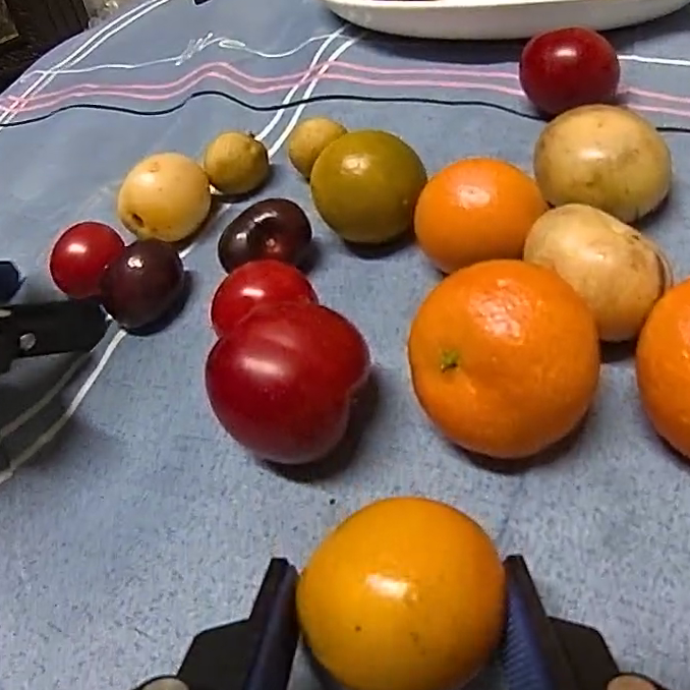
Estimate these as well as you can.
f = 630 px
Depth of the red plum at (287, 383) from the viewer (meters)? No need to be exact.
0.14 meters
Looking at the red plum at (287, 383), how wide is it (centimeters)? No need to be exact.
4 centimeters
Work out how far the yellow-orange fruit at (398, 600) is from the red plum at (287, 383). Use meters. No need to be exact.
0.06 meters
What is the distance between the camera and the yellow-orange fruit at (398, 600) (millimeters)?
98 millimeters
